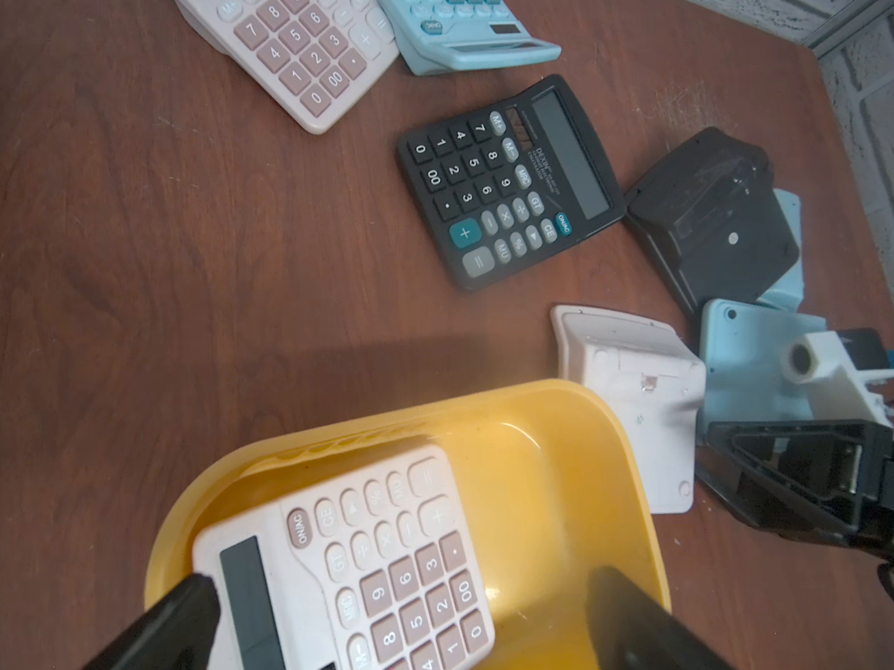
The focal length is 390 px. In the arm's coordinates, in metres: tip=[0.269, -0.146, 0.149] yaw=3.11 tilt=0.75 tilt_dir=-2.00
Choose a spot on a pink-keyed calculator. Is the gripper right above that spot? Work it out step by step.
Pink-keyed calculator: at (375, 564)
Where the gripper would land: (335, 519)
Offset right in the image ≈ 0.021 m
Offset up in the image ≈ -0.020 m
Image right, in the arm's axes = (cos(yaw), sin(yaw)) = (cos(3.11), sin(3.11)) = (-1.000, 0.032)
Image up, in the arm's axes = (-sin(yaw), cos(yaw)) = (-0.032, -1.000)
Move = offset right × image right + offset up × image up = 0.021 × (-1.000, 0.032) + (-0.020) × (-0.032, -1.000) = (-0.020, 0.021) m
Goal = tip + move = (0.269, -0.146) + (-0.020, 0.021) = (0.249, -0.125) m
Distance to move = √((-0.020)² + 0.021²) = 0.029 m
Lined up (within 0.02 m)? 0.029 ≥ 0.02, so no
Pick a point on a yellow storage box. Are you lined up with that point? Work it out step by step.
Yellow storage box: at (568, 460)
Where the gripper would land: (335, 519)
Offset right in the image ≈ 0.151 m
Offset up in the image ≈ 0.024 m
Image right, in the arm's axes = (cos(yaw), sin(yaw)) = (cos(3.11), sin(3.11)) = (-1.000, 0.032)
Image up, in the arm's axes = (-sin(yaw), cos(yaw)) = (-0.032, -1.000)
Move = offset right × image right + offset up × image up = 0.151 × (-1.000, 0.032) + 0.024 × (-0.032, -1.000) = (-0.152, -0.019) m
Goal = tip + move = (0.269, -0.146) + (-0.152, -0.019) = (0.117, -0.165) m
Distance to move = √((-0.152)² + (-0.019)²) = 0.153 m
Lined up (within 0.02 m)? 0.153 ≥ 0.02, so no
